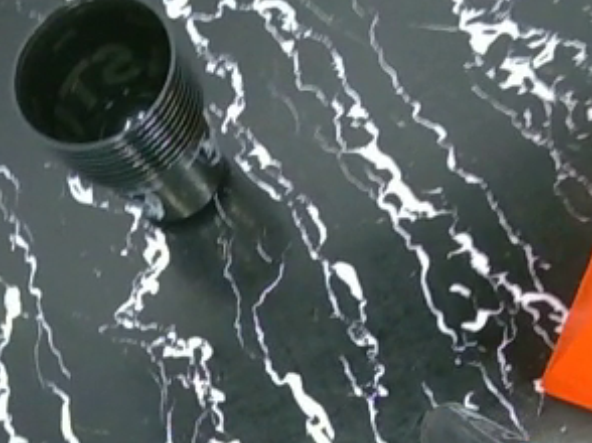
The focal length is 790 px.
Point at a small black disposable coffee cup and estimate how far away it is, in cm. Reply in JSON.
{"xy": [107, 91], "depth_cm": 46.4}
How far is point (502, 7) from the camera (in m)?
0.49
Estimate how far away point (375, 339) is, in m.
0.46
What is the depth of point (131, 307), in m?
0.51
